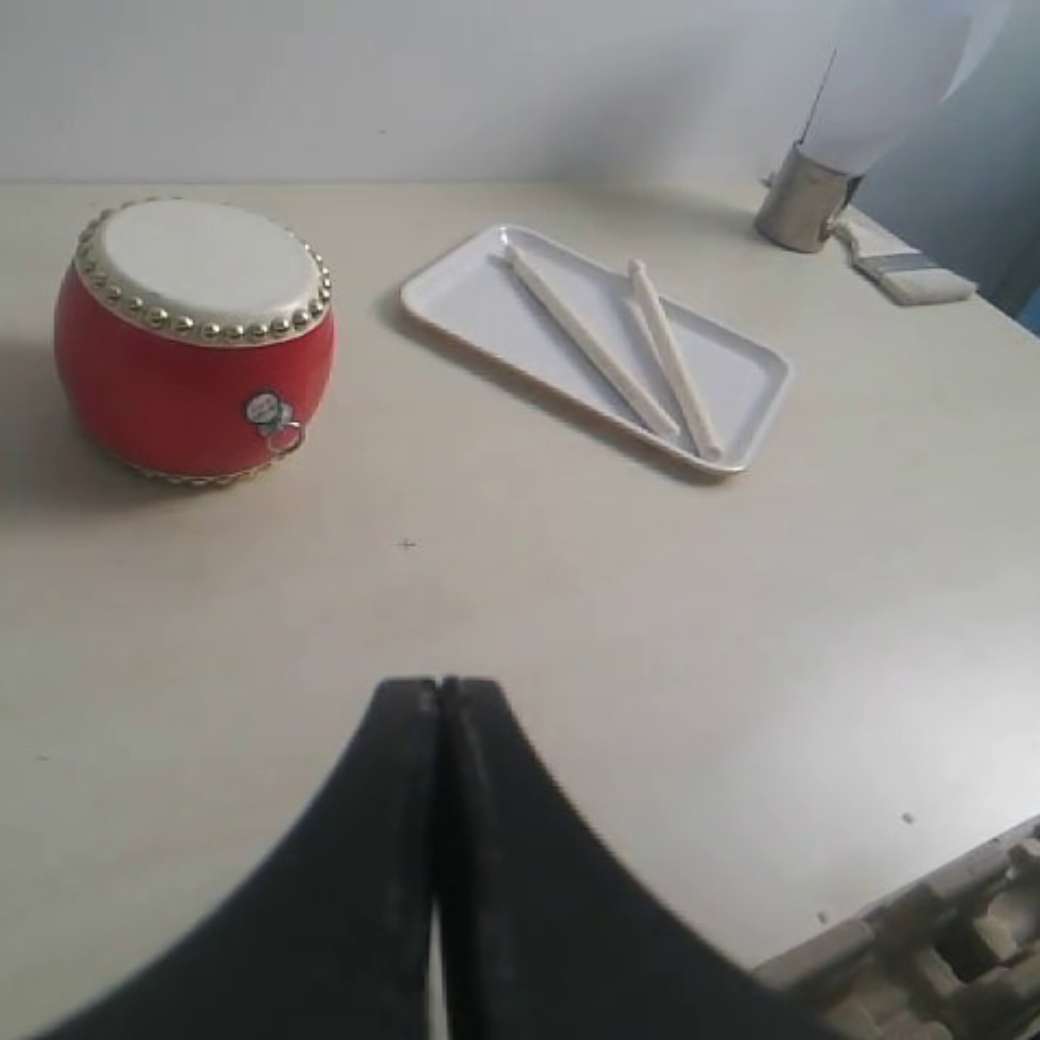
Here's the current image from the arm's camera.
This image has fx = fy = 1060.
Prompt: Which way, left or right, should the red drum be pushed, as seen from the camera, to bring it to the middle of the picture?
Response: Right

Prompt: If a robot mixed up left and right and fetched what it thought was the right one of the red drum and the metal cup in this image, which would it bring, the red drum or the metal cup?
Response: The red drum

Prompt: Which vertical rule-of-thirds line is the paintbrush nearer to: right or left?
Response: Right

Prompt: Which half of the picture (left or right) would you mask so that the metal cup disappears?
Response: Right

